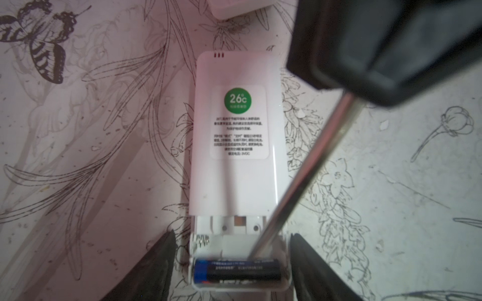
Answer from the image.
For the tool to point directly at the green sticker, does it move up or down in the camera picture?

Should be up.

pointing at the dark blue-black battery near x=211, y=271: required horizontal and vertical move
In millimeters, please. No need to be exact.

Move the gripper 9 millimetres left and 1 millimetre down.

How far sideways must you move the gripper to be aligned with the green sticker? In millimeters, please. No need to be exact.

4 millimetres right to line up with the green sticker.

